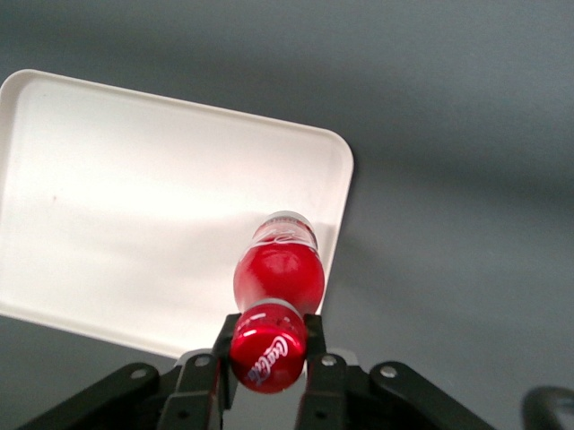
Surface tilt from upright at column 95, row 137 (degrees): 90°
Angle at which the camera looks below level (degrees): 85°
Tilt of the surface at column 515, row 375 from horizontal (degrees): 0°
